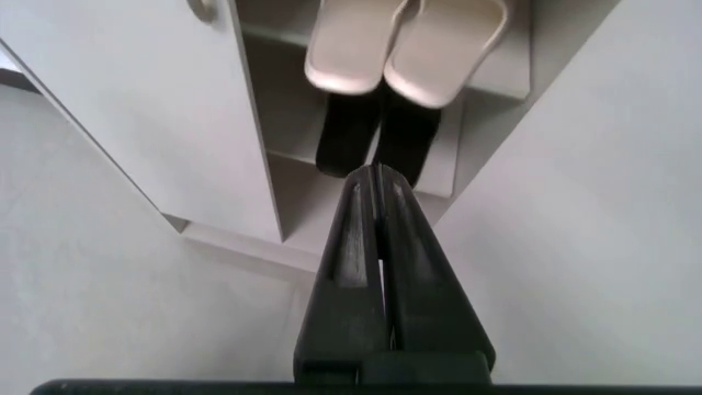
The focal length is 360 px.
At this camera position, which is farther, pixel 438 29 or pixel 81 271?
pixel 81 271

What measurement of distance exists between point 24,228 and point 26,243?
4.1cm

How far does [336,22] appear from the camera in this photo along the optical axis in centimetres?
37.3

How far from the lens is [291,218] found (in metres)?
0.749

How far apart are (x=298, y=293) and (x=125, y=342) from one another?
0.373 metres

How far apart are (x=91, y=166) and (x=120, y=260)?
0.908ft

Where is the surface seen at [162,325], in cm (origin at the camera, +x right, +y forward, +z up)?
(-39.2, 75.7, -27.6)

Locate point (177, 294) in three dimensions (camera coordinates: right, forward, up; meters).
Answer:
(-0.375, 0.785, -0.218)

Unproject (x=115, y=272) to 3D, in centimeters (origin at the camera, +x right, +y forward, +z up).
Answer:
(-52.2, 80.4, -17.5)

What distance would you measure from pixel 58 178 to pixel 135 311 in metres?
0.424

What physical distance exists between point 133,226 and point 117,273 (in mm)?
115

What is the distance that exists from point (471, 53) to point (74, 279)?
0.912 metres

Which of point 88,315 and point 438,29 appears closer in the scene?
point 438,29

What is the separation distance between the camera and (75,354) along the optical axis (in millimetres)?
730

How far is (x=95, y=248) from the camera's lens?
0.829 metres

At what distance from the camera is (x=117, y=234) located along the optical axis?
846mm

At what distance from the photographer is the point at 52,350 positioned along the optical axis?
73.3 cm

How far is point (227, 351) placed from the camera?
2.454 ft

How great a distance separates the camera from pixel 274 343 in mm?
750

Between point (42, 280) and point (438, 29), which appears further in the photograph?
point (42, 280)

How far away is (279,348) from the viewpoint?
2.426 feet
